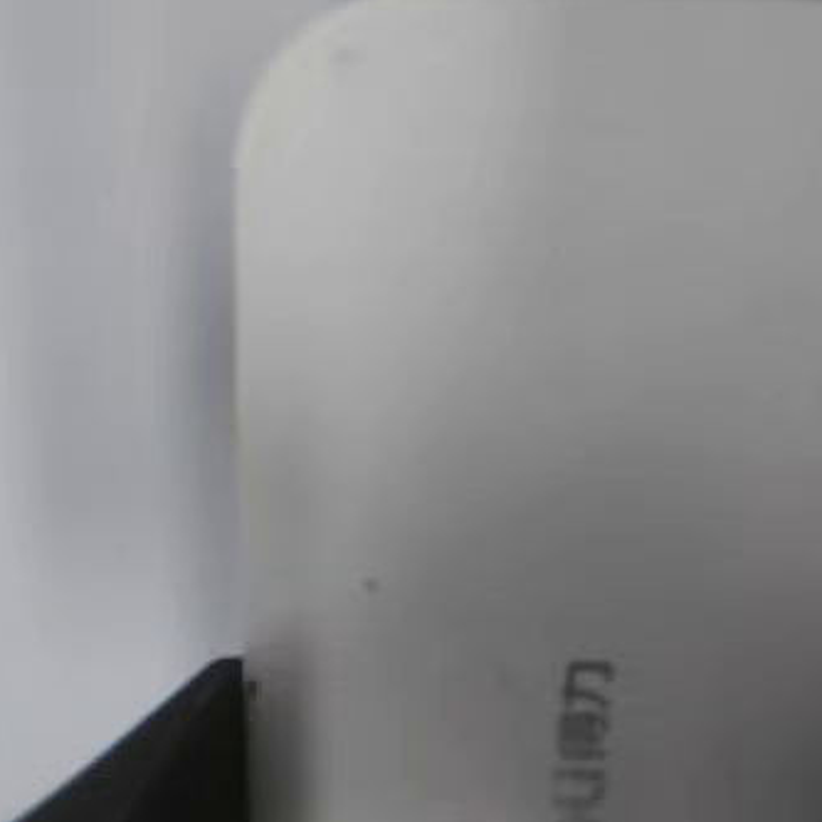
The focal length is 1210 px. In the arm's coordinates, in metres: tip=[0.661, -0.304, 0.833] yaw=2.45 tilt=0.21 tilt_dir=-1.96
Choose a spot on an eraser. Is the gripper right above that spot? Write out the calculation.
Eraser: at (591, 675)
Spot straight below the gripper: (579, 732)
Offset right in the picture: about 0.002 m
Offset up in the picture: about 0.010 m
Picture right, in the arm's axes = (cos(yaw), sin(yaw)) = (cos(2.45), sin(2.45)) = (-0.770, 0.638)
Picture up, in the arm's axes = (-sin(yaw), cos(yaw)) = (-0.638, -0.770)
Move = offset right * picture right + offset up * picture up = 0.002 * (-0.770, 0.638) + 0.010 * (-0.638, -0.770) = (-0.008, -0.006) m
Goal = tip + move = (0.661, -0.304) + (-0.008, -0.006) = (0.653, -0.310) m
Distance to move = sqrt((-0.008)^2 + (-0.006)^2) = 0.010 m
Lined up (within 0.02 m)? 0.010 < 0.02, so yes
